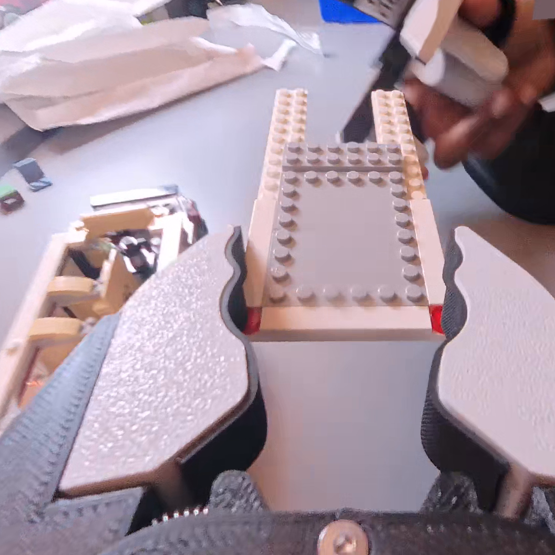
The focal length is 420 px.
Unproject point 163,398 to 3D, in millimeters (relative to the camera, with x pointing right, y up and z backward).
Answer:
(-18, -20, -78)

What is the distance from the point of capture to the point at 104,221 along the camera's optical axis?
232 mm

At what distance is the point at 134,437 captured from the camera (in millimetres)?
72

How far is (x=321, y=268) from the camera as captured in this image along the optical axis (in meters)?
0.131

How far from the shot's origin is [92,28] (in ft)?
1.437

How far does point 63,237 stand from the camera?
0.764 ft

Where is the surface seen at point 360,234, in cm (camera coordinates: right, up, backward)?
(2.9, 1.5, -13.7)

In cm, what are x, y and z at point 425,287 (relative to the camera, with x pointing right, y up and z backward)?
(4.6, -0.3, -12.2)

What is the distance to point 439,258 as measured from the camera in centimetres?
12.7

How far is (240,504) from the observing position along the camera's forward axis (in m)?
0.060

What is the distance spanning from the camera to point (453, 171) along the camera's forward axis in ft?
1.068

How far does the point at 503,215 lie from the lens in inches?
11.10
